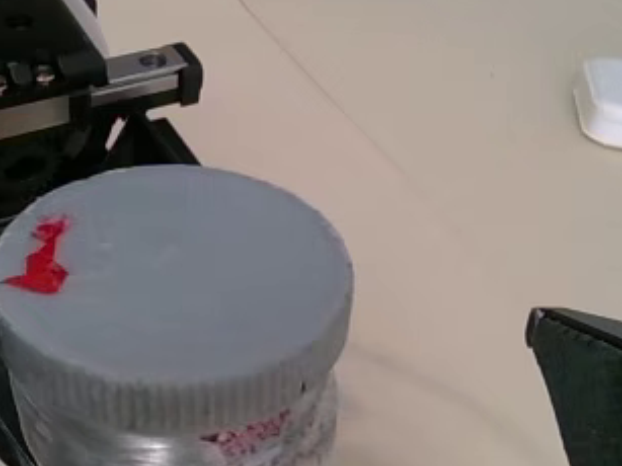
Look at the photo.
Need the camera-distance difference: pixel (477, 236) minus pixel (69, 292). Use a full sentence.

Behind pixel (69, 292), at a greater camera distance, sits pixel (477, 236), by 345 mm.

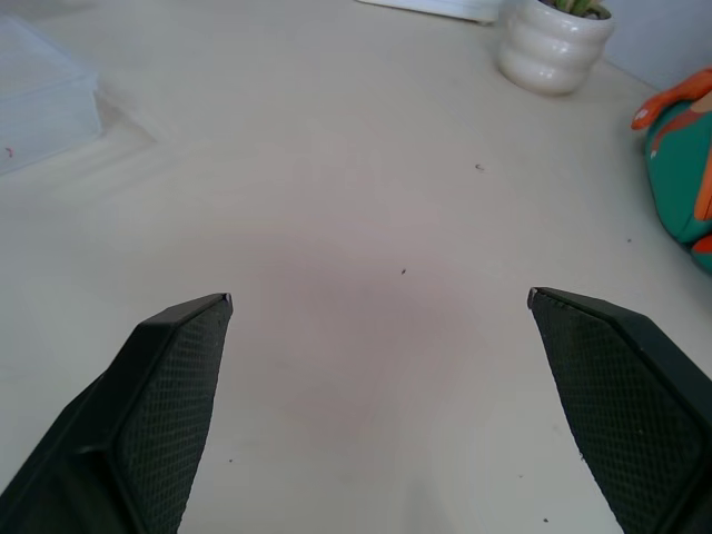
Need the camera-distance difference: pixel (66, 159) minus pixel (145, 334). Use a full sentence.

Behind pixel (145, 334), at a greater camera distance, sits pixel (66, 159), by 210 mm.

